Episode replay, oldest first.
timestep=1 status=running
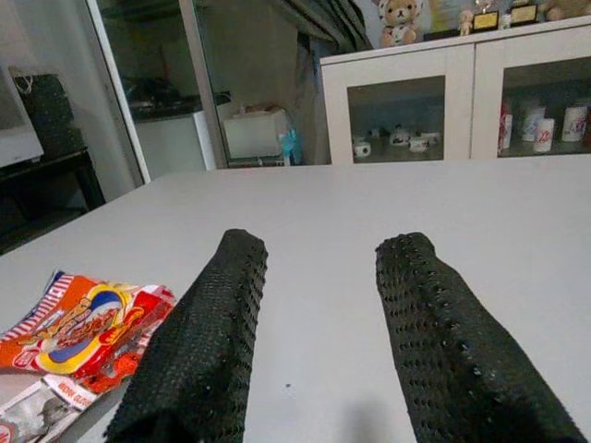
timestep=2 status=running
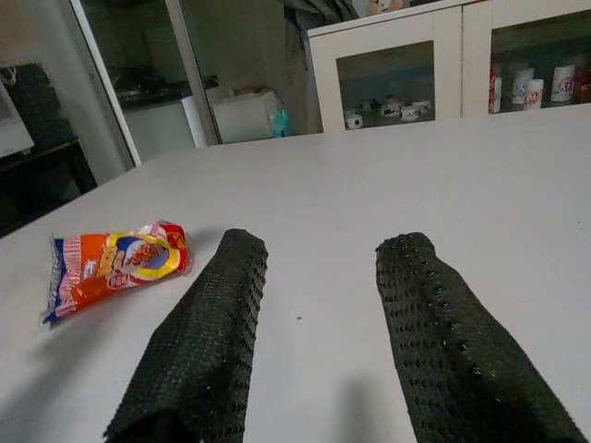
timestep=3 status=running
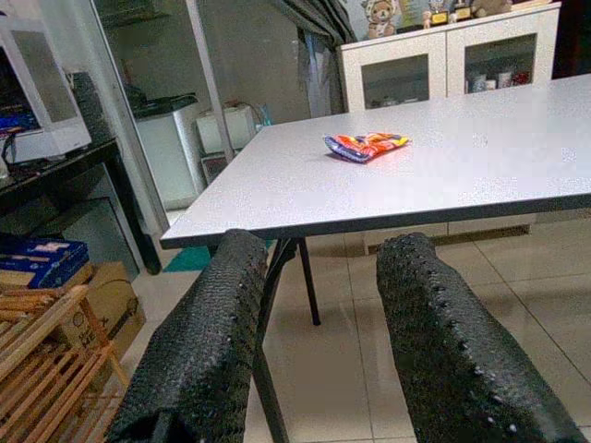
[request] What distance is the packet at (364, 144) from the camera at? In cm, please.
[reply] 63.3
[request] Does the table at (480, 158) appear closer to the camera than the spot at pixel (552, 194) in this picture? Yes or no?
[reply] no
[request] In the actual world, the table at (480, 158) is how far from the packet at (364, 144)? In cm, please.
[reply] 18.4
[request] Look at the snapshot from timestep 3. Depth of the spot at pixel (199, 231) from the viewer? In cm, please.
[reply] 48.8
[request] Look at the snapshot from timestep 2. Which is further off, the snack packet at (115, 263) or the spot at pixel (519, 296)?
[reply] snack packet at (115, 263)
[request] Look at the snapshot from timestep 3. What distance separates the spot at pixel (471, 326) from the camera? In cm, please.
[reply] 6.4
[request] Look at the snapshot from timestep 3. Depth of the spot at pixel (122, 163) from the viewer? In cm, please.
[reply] 153.2
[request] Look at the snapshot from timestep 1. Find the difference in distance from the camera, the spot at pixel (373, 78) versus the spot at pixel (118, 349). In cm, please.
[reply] 65.1
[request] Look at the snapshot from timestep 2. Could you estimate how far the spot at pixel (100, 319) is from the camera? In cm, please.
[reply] 28.7
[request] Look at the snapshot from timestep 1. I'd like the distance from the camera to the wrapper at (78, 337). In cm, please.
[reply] 28.6
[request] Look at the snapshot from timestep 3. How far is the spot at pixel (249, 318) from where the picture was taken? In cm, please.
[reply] 7.8
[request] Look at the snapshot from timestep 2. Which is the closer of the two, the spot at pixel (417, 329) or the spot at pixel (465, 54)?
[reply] spot at pixel (417, 329)
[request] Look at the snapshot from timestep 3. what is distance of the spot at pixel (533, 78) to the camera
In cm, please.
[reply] 128.4
